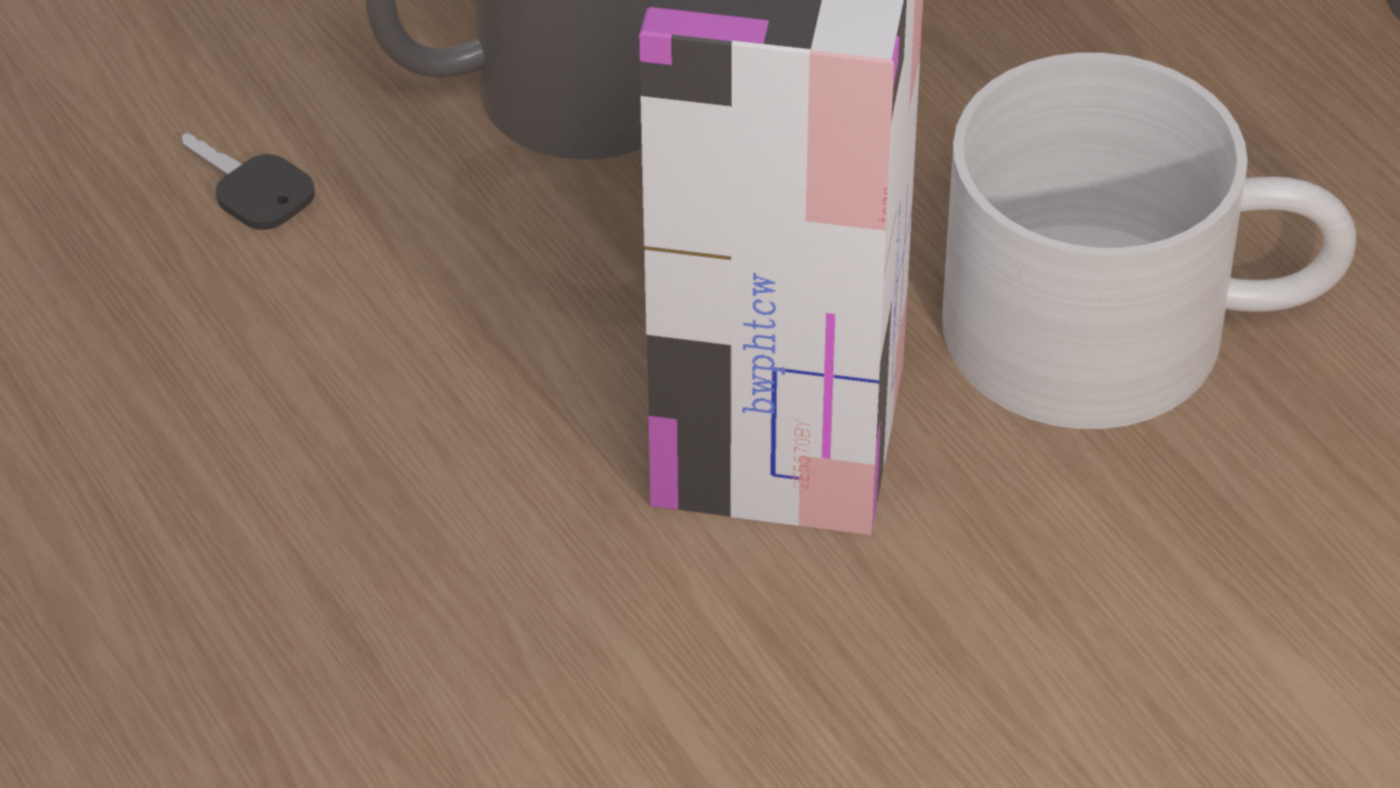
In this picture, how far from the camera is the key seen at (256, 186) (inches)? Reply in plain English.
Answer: The key seen at (256, 186) sits 45.8 in from the camera.
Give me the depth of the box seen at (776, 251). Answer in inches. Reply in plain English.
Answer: The estimated depth of the box seen at (776, 251) from the camera is 38.6 in.
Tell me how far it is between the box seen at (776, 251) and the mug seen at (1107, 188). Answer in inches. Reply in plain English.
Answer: Measured in 3D, the distance from the box seen at (776, 251) to the mug seen at (1107, 188) is 7.4 in.
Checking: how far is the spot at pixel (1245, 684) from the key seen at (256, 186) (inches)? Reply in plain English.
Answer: The vector from the spot at pixel (1245, 684) to the key seen at (256, 186) has a length of 14.4 in.
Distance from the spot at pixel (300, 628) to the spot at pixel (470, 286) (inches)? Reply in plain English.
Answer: As the crow flies, the spot at pixel (470, 286) to the spot at pixel (300, 628) is 5.8 in.
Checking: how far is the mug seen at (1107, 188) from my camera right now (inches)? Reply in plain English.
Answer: The range from the camera to the mug seen at (1107, 188) is 44.6 in.
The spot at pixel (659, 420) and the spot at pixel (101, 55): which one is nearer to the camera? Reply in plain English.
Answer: Between the spot at pixel (659, 420) and the spot at pixel (101, 55), the one more in the foreground is the spot at pixel (659, 420).
